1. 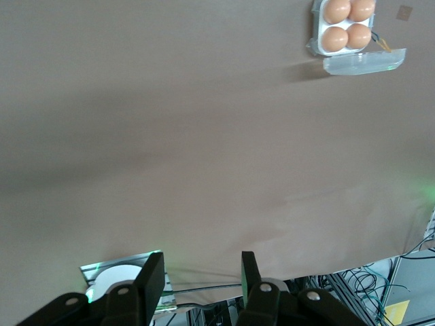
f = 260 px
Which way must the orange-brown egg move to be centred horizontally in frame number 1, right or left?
Left
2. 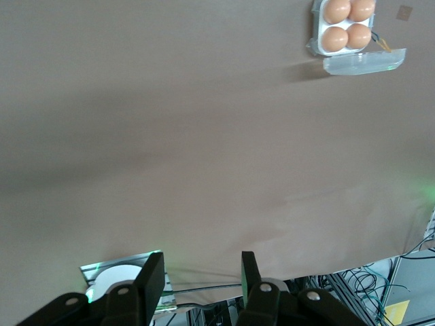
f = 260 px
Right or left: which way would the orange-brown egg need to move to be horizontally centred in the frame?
Left
